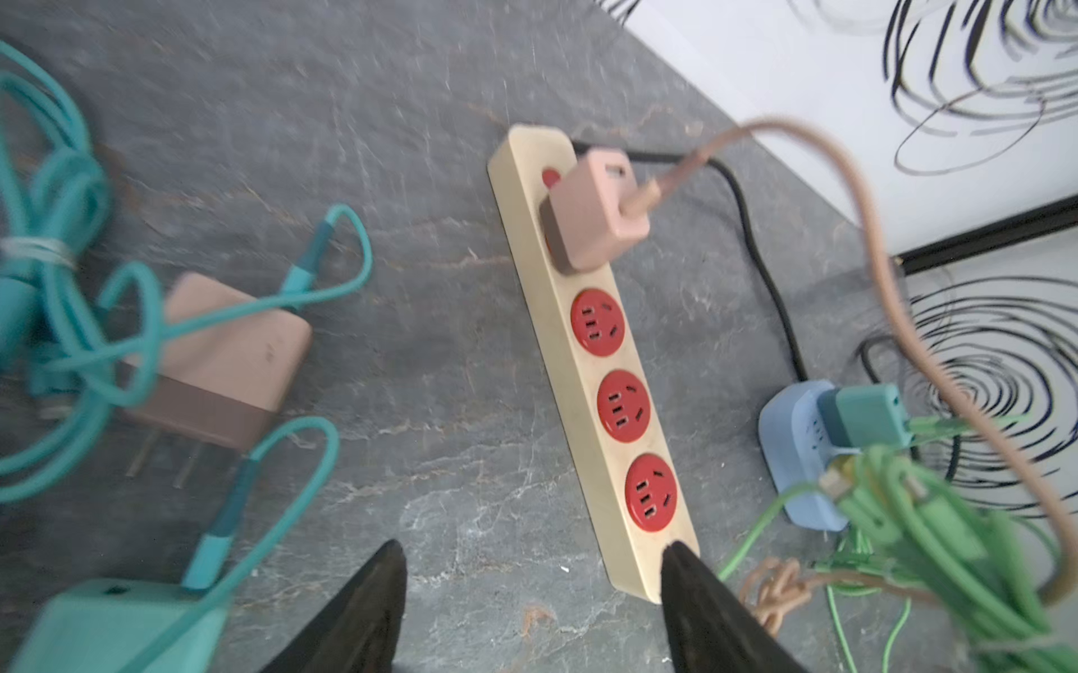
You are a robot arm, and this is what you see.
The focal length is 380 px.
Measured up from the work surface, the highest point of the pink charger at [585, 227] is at 7.7 cm.
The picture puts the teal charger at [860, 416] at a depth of 28.5 cm.
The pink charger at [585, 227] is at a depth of 17.4 cm.
